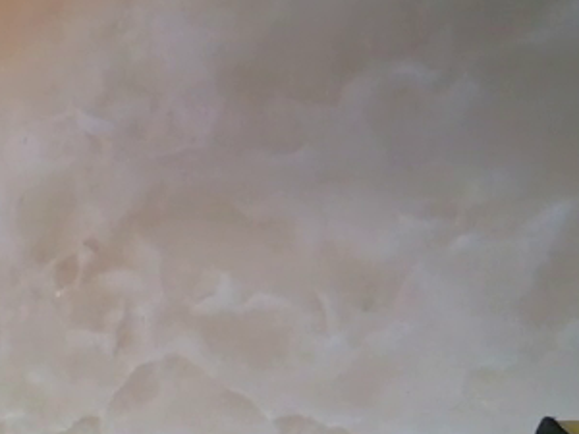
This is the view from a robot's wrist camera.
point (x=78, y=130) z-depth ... 0.184 metres
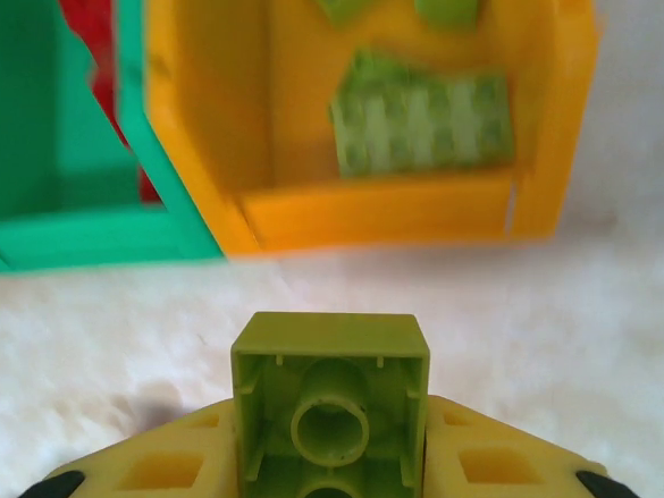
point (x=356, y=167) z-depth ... 0.167 metres
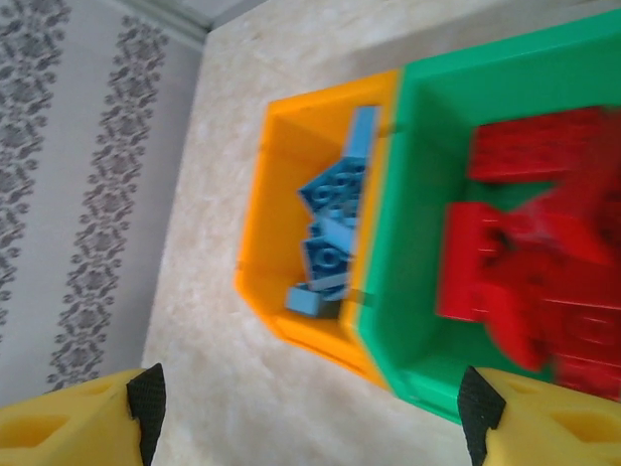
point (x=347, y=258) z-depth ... 0.259 metres
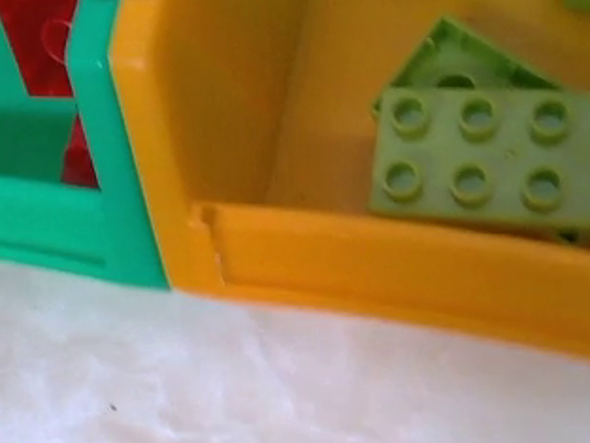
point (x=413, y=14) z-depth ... 0.220 metres
